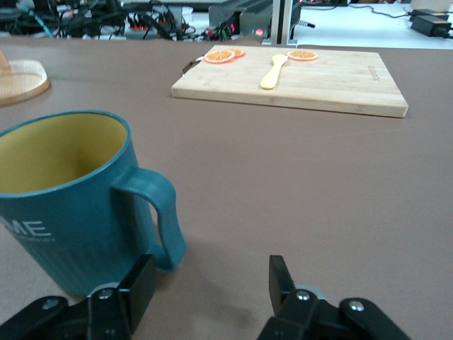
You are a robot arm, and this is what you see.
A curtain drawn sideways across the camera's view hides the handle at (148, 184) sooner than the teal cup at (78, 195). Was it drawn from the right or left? right
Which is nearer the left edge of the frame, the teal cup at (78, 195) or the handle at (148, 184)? the teal cup
